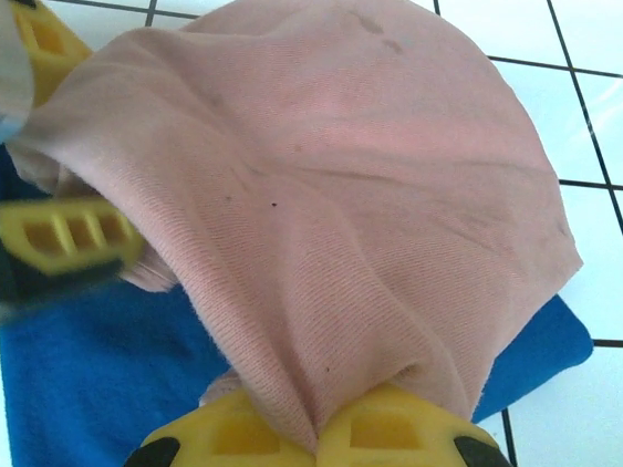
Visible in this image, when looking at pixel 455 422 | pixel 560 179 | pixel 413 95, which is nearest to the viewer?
pixel 455 422

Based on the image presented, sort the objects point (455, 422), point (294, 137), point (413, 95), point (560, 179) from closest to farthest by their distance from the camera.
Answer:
point (455, 422)
point (294, 137)
point (413, 95)
point (560, 179)

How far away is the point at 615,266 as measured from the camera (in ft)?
0.845

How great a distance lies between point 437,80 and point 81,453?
0.217m

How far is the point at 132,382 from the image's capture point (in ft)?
0.604

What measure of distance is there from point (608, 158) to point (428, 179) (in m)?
0.197

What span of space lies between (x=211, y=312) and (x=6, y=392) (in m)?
0.153

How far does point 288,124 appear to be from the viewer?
16.1 centimetres

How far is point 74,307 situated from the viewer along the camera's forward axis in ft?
0.622

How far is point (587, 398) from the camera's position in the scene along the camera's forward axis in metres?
0.221

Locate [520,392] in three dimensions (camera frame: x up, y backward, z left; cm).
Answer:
(-7.6, -20.9, -10.0)

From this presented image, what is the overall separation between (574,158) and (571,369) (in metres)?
0.139

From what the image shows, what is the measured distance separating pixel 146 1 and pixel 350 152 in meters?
0.205

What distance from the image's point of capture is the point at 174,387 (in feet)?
0.613

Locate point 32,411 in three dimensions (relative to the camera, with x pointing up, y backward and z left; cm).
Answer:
(-7.2, -17.3, 11.2)

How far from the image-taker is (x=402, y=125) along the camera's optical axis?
0.579 feet

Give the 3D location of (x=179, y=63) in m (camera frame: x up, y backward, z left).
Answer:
(0.058, -0.148, 0.045)

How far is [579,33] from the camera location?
0.341 meters

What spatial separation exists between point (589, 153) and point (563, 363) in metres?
0.153

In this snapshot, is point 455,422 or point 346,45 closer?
point 455,422

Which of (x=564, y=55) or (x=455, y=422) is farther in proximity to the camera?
(x=564, y=55)

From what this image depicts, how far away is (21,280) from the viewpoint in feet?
0.349

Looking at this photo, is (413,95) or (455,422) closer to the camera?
(455,422)
